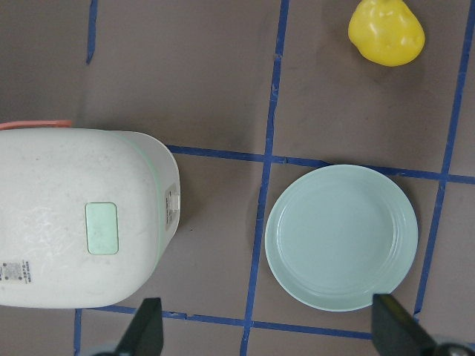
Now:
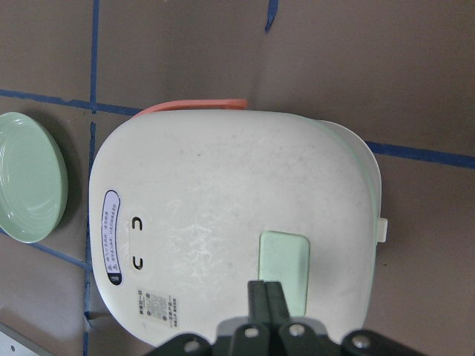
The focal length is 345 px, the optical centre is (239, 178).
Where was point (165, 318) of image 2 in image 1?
[20, 278]
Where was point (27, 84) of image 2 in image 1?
out of view
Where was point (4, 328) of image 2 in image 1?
out of view
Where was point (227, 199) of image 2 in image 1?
[60, 186]
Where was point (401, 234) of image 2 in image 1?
[199, 207]
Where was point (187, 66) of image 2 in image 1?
[18, 88]
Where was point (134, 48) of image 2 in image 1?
out of view
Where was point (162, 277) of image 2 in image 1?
[16, 247]
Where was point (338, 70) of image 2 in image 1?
[145, 95]
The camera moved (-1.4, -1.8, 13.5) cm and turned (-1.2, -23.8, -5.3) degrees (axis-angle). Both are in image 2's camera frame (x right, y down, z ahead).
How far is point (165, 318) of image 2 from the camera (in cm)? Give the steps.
Match in image 1: (20, 278)
Lens distortion: small
Without the rotation = (20, 278) rotated by (1.2, 23.8, 5.3) degrees = (181, 244)
Shift in y = 244 - 318 = -74 px
Pixels from centre = 244 - 178 = 66 px
Depth = (focal length × move down - pixels from centre × move ahead) / shift = (345 × (-1.8) - 66 × 13.5) / (-74) = (-621 - 891) / (-74) = -1512 / (-74) = 20.4 cm
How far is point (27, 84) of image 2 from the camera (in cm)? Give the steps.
Match in image 1: out of view, so can't triangulate
Depth ≈ 52.3 cm
